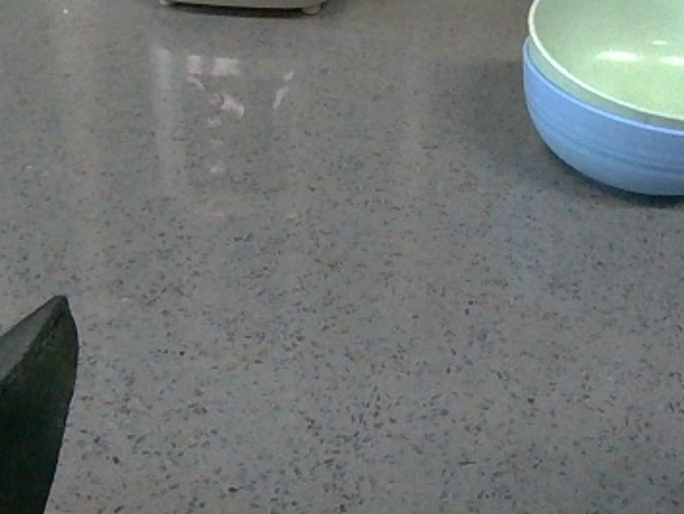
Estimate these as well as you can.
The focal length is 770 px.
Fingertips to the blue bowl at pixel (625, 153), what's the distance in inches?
11.2
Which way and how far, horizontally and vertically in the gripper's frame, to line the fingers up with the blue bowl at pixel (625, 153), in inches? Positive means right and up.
5.2, -4.1
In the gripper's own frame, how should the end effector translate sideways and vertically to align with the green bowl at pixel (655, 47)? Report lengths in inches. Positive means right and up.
7.3, -3.7
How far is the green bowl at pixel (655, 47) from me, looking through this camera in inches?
17.4
